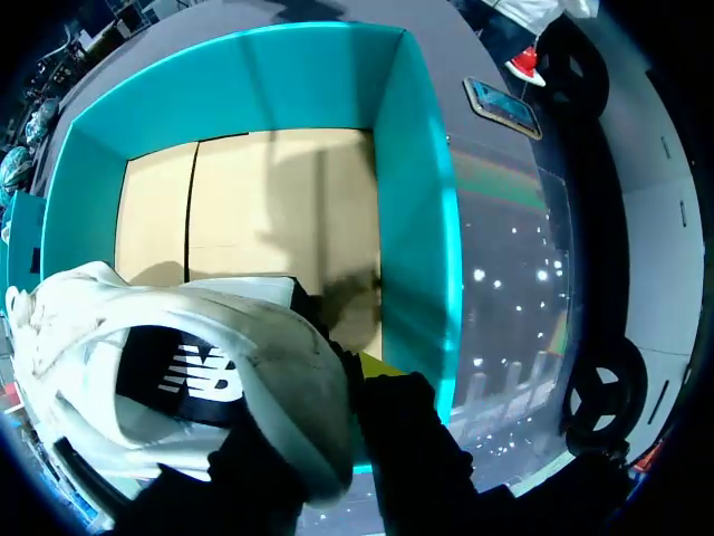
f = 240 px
**Question:** What's the camera depth reading for the brown cardboard floor at (280, 213), in inches?
**Answer:** 9.1

**Question:** I need to know: is the spot at (383, 357) nearer the camera than the spot at (295, 86) is? True or false?
**Answer:** False.

**Question:** Compute the depth of the spot at (208, 235) in camera coordinates. (Unit: inches)
**Answer:** 8.7

**Question:** Based on this photo, what's the distance between the brown cardboard floor at (280, 213) and the spot at (208, 235), in inches?
**Answer:** 3.4

